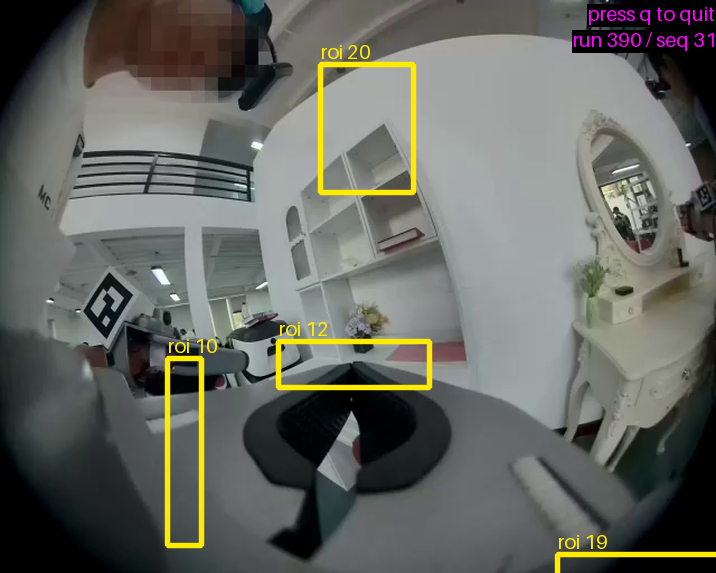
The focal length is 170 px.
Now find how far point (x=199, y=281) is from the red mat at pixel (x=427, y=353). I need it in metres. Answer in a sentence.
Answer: The direct distance between the red mat at pixel (x=427, y=353) and point (x=199, y=281) works out to 2.46 m.
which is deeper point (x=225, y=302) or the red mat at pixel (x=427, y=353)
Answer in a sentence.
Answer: Checking point (x=225, y=302) against the red mat at pixel (x=427, y=353), the farther from the camera turns out to be point (x=225, y=302).
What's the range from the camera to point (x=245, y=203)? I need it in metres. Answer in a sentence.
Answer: From where the picture was taken, point (x=245, y=203) is about 2.29 m away.
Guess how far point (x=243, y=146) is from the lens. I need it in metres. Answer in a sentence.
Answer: Point (x=243, y=146) lies at roughly 2.89 m from the camera.
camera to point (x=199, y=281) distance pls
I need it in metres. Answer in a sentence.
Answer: The distance between the lens and point (x=199, y=281) is 1.64 m.
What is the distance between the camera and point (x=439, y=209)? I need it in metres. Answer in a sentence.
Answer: The photo places point (x=439, y=209) at a depth of 0.83 m.
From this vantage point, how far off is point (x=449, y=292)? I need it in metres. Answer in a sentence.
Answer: From where the picture was taken, point (x=449, y=292) is about 0.86 m away.
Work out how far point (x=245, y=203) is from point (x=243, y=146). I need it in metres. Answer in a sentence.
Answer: Taking depth into account, point (x=245, y=203) and point (x=243, y=146) are 2.21 m apart.
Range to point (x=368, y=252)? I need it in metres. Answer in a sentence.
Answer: Relative to the camera, point (x=368, y=252) sits at a depth of 1.13 m.
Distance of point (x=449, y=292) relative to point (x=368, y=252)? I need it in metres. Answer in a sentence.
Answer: The distance of point (x=368, y=252) from point (x=449, y=292) is about 0.57 m.
